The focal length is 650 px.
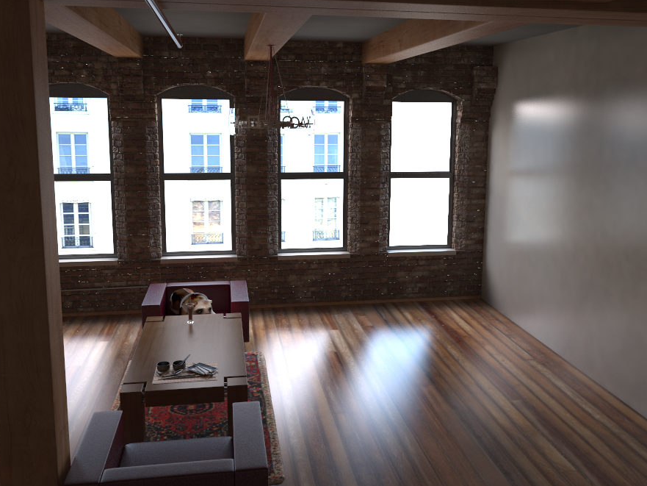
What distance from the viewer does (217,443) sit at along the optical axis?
4366 mm

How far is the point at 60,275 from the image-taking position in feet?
26.5

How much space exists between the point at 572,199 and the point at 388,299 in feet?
10.0

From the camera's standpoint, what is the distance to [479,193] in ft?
28.6

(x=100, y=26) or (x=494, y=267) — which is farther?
(x=494, y=267)

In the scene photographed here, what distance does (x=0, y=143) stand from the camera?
3210mm

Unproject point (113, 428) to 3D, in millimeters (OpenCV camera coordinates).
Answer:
(-1290, 1135, 4095)

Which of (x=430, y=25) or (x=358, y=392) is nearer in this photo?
(x=430, y=25)

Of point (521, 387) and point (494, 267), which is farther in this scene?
point (494, 267)

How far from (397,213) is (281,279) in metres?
1.79

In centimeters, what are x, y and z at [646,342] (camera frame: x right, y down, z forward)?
(272, 84, 545)

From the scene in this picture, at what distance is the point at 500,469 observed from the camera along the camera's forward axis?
474cm

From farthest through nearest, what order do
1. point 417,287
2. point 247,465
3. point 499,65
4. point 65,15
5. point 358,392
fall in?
point 417,287
point 499,65
point 358,392
point 65,15
point 247,465

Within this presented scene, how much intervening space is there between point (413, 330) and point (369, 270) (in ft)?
4.16

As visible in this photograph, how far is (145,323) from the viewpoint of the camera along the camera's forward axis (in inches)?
245

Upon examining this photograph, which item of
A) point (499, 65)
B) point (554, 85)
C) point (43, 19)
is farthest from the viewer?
point (499, 65)

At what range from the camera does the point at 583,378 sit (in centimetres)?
632

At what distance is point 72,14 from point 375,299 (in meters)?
5.65

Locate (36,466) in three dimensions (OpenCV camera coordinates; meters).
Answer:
(-1.53, 1.18, 3.56)

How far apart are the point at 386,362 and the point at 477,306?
2.38 metres

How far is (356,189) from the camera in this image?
845cm

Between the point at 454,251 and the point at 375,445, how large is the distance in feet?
13.8

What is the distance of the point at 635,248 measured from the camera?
18.2ft
